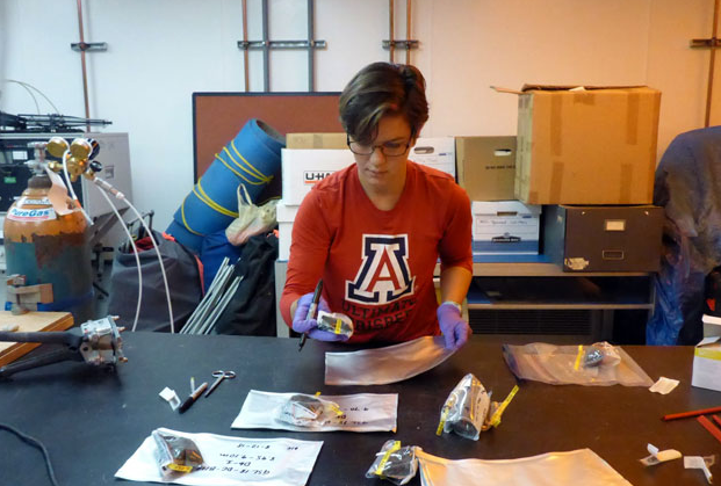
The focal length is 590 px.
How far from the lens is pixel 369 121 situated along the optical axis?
113 centimetres

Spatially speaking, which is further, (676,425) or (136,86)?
(136,86)

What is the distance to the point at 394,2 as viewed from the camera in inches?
113

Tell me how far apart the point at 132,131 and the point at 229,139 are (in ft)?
1.77

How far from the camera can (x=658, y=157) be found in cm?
289

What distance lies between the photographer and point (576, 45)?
2.86 meters

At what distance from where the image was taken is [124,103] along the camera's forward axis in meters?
3.06

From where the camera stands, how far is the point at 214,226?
2.63m

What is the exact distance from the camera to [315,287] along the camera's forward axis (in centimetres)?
133

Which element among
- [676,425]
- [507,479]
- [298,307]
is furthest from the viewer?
[298,307]

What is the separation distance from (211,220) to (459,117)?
131cm

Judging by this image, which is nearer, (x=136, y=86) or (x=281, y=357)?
(x=281, y=357)

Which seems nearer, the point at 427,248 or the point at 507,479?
the point at 507,479

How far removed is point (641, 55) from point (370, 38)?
130cm

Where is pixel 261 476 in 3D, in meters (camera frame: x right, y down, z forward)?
(-0.14, 0.32, 0.83)

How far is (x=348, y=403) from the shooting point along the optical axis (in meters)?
1.03

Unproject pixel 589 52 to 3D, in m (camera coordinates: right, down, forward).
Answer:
(1.10, -0.92, 2.86)

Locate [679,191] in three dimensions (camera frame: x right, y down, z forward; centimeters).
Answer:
(125, -20, 234)

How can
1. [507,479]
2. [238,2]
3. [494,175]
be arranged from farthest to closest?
[238,2] → [494,175] → [507,479]

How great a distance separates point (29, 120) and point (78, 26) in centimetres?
61

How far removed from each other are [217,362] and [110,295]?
58.1 inches

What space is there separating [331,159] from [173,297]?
2.98 feet

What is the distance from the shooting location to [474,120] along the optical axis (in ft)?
9.71
